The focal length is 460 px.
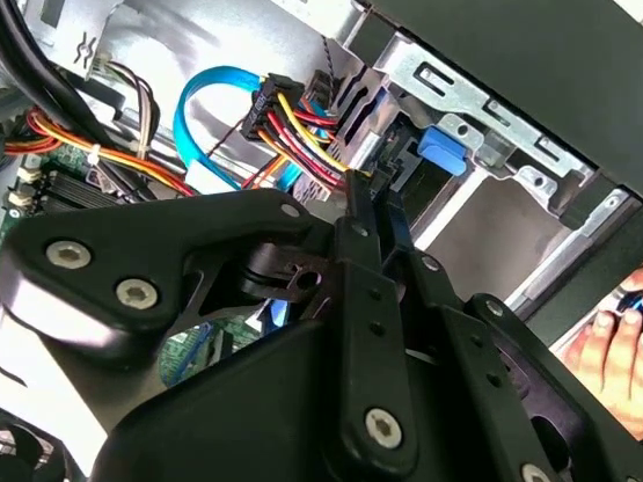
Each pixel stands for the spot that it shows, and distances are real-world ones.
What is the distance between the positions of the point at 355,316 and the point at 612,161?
111 millimetres

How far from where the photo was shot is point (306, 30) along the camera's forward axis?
0.909 feet

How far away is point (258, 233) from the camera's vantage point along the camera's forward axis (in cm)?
10.2

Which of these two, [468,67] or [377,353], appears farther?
[468,67]

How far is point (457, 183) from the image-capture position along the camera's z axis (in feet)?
0.546

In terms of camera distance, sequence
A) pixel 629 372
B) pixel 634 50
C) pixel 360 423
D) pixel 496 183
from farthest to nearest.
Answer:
pixel 629 372 → pixel 496 183 → pixel 634 50 → pixel 360 423

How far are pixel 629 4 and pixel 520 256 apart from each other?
0.208 metres

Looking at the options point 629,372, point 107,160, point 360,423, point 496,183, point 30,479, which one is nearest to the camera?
point 360,423

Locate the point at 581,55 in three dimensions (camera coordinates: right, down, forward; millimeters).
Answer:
(73, -52, 125)

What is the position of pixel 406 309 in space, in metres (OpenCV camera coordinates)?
(0.021, 0.017, 0.115)

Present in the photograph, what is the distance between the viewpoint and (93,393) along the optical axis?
6.6 cm

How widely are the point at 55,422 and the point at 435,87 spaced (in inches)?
4.76

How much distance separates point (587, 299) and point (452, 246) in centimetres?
10.8

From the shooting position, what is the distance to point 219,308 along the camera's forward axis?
0.110 meters

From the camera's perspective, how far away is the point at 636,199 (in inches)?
6.00

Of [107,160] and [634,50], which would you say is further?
[107,160]

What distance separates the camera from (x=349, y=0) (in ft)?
0.394

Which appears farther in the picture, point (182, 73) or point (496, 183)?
point (182, 73)

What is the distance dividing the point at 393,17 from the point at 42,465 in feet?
1.276

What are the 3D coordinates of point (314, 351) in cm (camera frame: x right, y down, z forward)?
(-0.1, 2.0, 8.3)

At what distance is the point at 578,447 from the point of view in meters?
0.089

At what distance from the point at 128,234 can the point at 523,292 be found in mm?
147

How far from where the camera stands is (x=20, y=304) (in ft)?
0.225
